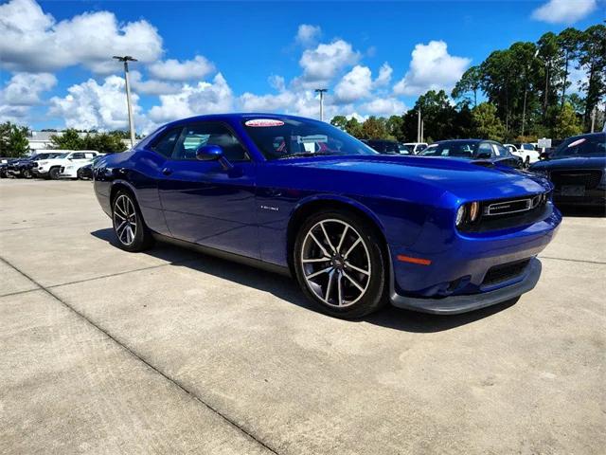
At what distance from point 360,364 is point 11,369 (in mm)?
1837

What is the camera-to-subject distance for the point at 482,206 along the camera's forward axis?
2.45 metres

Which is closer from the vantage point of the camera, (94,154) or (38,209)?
(38,209)

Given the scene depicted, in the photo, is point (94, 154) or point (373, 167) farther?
point (94, 154)

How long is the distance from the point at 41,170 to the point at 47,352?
2518 cm

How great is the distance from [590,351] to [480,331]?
56 cm

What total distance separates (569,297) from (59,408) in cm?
333

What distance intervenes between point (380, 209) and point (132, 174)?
10.1 feet

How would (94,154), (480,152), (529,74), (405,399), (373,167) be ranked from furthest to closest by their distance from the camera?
1. (529,74)
2. (94,154)
3. (480,152)
4. (373,167)
5. (405,399)

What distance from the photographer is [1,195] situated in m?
14.1

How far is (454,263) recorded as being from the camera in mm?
2391

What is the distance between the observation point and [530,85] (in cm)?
7569

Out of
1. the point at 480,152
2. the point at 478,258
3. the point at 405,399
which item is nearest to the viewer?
the point at 405,399

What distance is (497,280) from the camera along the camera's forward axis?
2.71m

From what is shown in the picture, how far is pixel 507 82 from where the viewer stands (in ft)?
253

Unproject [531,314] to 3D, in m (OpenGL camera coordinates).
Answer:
(1.52, -0.58, -2.96)

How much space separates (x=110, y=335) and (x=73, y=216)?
6.33 meters

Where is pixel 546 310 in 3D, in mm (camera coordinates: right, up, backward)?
(1659, -564, -3039)

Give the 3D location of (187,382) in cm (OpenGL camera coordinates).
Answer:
(-56, -76, -218)

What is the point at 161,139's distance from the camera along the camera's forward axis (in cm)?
449

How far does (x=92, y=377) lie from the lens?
2.24 m

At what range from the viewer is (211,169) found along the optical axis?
364 centimetres
